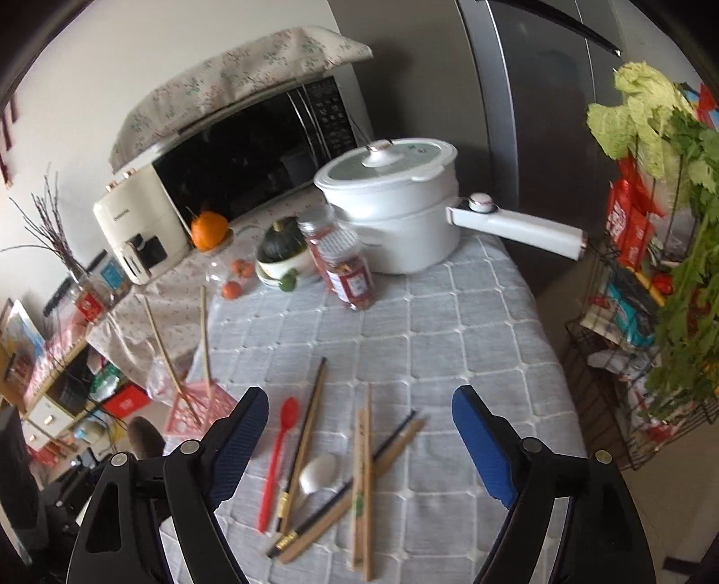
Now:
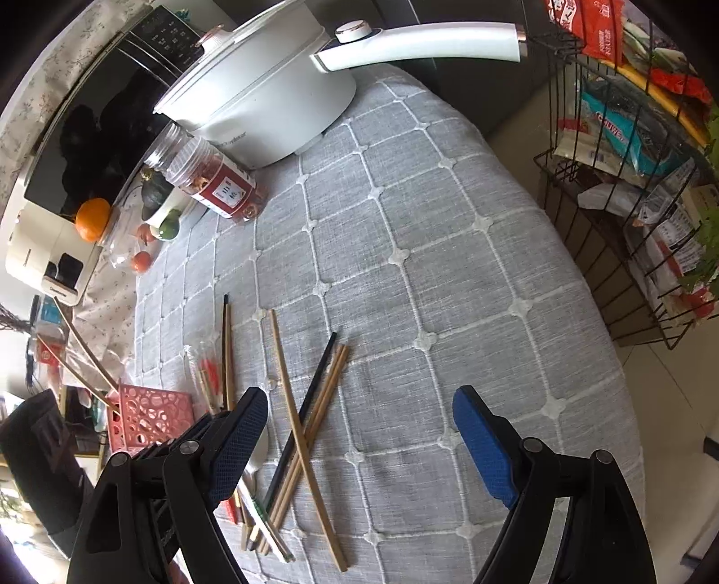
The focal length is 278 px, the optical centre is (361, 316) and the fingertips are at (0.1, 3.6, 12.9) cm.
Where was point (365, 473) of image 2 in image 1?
[411, 506]
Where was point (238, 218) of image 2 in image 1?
[349, 304]
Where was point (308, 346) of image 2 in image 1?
[390, 414]
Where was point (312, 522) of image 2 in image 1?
[347, 540]
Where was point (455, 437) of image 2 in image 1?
[479, 489]
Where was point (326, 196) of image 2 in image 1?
[425, 318]
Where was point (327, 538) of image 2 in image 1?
[356, 554]
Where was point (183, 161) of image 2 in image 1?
[338, 246]
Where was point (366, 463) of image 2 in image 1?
[414, 499]
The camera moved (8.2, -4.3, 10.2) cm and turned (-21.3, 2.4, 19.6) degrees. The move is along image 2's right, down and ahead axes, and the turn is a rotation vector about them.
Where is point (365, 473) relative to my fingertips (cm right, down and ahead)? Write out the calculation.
Match in image 1: (411, 506)
Lens distortion: too large to triangulate
Depth by eye ≈ 17.9 cm
Right of the camera ≈ 0.3 cm
Down from the camera ≈ 11.4 cm
From the fingertips = (right, down, depth) − fingertips = (0.3, 11.4, 17.9) − (0.1, 3.6, 12.9) = (0.2, 7.8, 5.0) cm
Between the fingers? no
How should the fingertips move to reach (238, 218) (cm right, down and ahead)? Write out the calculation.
Match in image 1: (349, 304)
Lens distortion: too large to triangulate
Depth by eye ≈ 29.0 cm
Right of the camera ≈ -14.5 cm
Down from the camera ≈ -11.5 cm
From the fingertips = (right, down, depth) − fingertips = (-14.5, -11.5, 29.0) − (0.1, 3.6, 12.9) = (-14.6, -15.1, 16.1) cm
Between the fingers? no
